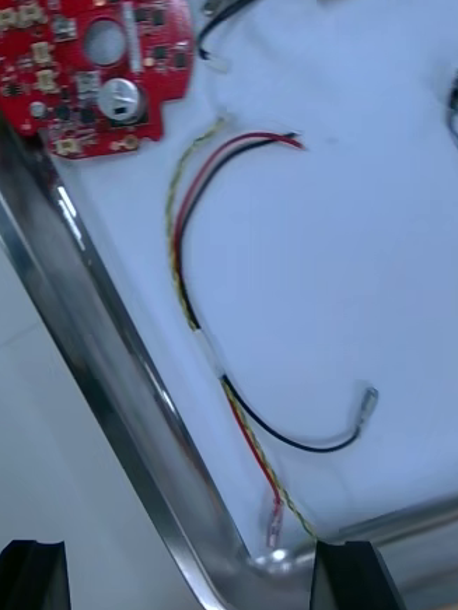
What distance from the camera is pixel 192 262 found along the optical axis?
241 mm

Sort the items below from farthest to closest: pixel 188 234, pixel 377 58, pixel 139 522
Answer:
pixel 139 522
pixel 188 234
pixel 377 58

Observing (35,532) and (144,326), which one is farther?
(35,532)

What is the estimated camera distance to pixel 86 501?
27.7cm

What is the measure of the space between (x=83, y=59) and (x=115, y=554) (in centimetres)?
23.7

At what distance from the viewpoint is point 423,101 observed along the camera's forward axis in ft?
0.70

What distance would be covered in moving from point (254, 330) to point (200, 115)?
0.309 ft

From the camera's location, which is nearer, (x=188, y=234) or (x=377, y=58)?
(x=377, y=58)

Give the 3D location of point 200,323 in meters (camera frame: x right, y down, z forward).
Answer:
(-0.013, 0.008, 0.246)

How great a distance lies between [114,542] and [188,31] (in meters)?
0.24

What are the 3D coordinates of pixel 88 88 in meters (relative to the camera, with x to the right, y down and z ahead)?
(-0.059, -0.091, 0.225)

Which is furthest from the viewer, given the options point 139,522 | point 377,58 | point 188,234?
point 139,522

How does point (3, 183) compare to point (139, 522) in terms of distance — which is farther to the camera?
point (139, 522)

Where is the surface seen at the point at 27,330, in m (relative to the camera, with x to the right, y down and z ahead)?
(-0.098, 0.013, 0.264)

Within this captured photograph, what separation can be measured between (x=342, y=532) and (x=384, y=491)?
0.03m

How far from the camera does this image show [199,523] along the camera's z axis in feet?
0.83

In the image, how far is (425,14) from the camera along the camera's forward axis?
0.683 ft

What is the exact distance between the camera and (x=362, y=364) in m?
0.24

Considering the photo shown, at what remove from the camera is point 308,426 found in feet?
0.81

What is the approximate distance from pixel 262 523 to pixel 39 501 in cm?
11.5

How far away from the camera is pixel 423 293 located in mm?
229

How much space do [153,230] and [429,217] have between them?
0.11 m

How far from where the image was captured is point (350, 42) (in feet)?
0.70
